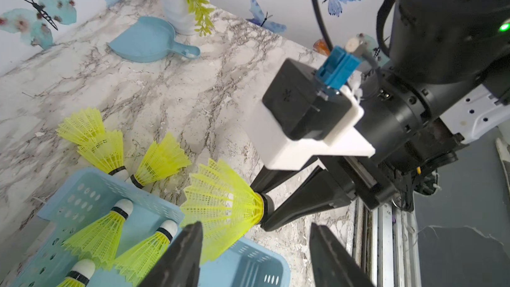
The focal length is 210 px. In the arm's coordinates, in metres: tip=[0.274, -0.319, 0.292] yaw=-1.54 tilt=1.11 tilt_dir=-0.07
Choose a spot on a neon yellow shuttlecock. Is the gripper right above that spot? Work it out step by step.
Neon yellow shuttlecock: at (79, 128)
Spot straight below the gripper: (220, 265)
Error right in the image: about -0.242 m
Error up in the image: about 0.168 m
Image right, in the arm's axes = (cos(yaw), sin(yaw)) = (cos(-1.54), sin(-1.54)) = (0.031, -1.000)
Image up, in the arm's axes = (-sin(yaw), cos(yaw)) = (1.000, 0.031)
Move = error right * image right + error up * image up = -0.242 * (0.031, -1.000) + 0.168 * (1.000, 0.031) = (0.160, 0.247) m
Target = tip + move = (0.274, -0.319) + (0.160, 0.247) = (0.434, -0.072) m
Length of the move = sqrt(0.160^2 + 0.247^2) = 0.294 m
Lined up (within 0.02 m)? 0.294 >= 0.02, so no
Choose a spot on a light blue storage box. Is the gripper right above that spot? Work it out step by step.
Light blue storage box: at (250, 272)
Spot straight below the gripper: (220, 265)
Error right in the image: about 0.045 m
Error up in the image: about -0.007 m
Image right, in the arm's axes = (cos(yaw), sin(yaw)) = (cos(-1.54), sin(-1.54)) = (0.031, -1.000)
Image up, in the arm's axes = (-sin(yaw), cos(yaw)) = (1.000, 0.031)
Move = error right * image right + error up * image up = 0.045 * (0.031, -1.000) + (-0.007) * (1.000, 0.031) = (-0.006, -0.045) m
Target = tip + move = (0.274, -0.319) + (-0.006, -0.045) = (0.268, -0.364) m
Length of the move = sqrt((-0.006)^2 + (-0.045)^2) = 0.045 m
Lined up (within 0.02 m)? 0.045 >= 0.02, so no
